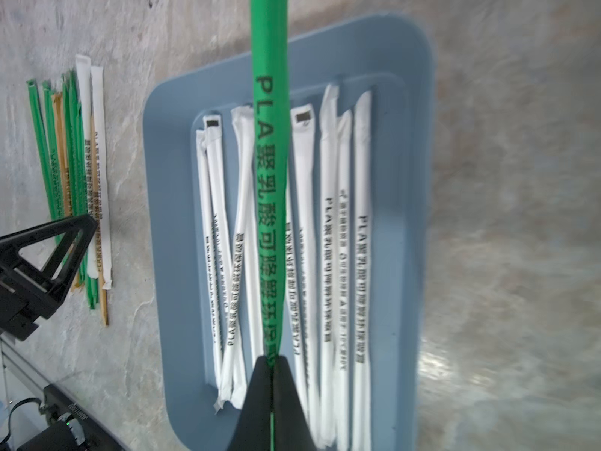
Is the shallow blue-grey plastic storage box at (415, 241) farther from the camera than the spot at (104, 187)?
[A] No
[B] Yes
A
